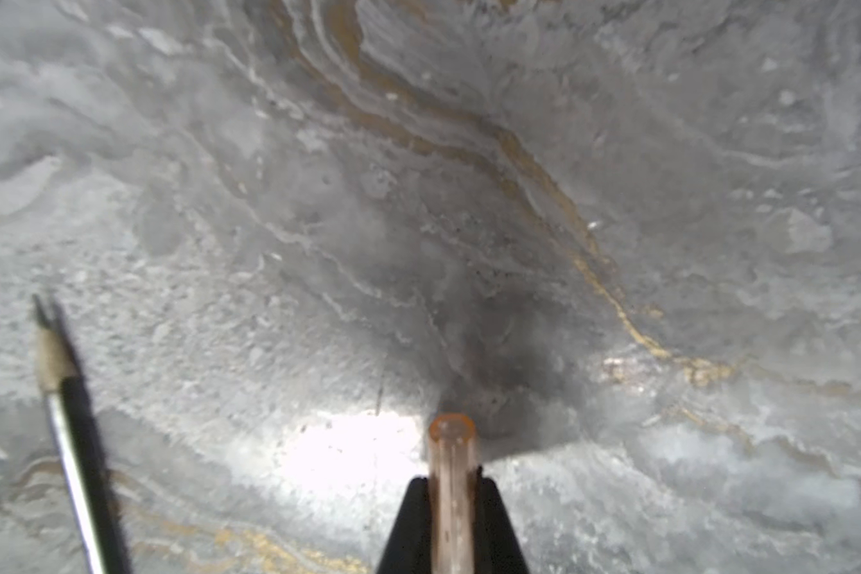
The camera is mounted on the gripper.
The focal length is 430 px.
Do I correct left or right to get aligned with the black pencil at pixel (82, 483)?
Left

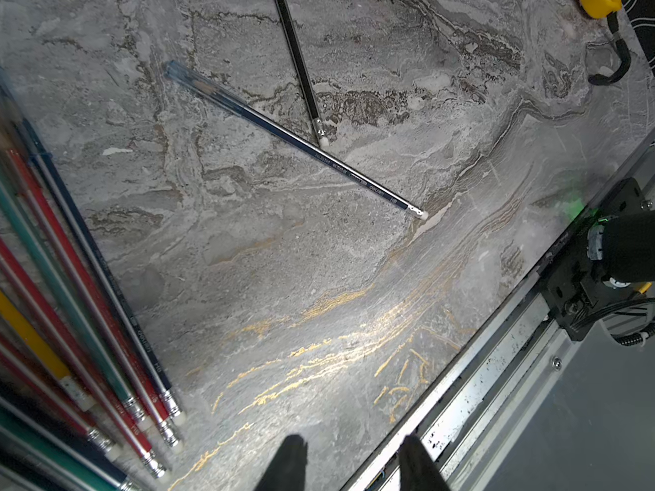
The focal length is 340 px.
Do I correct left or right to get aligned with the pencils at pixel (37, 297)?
Left

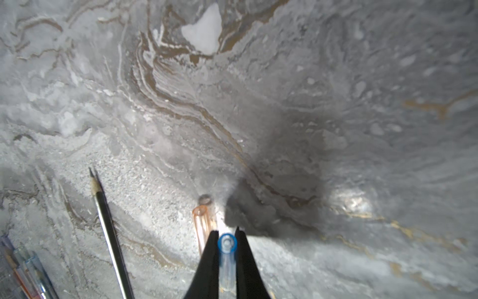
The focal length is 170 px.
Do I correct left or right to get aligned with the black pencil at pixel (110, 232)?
Left

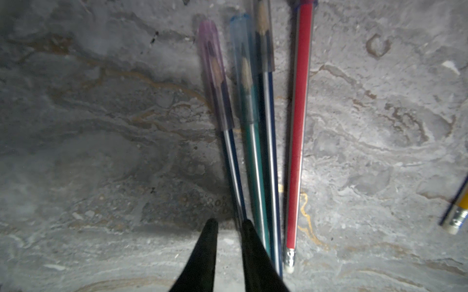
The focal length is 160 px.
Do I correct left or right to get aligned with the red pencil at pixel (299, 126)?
Right

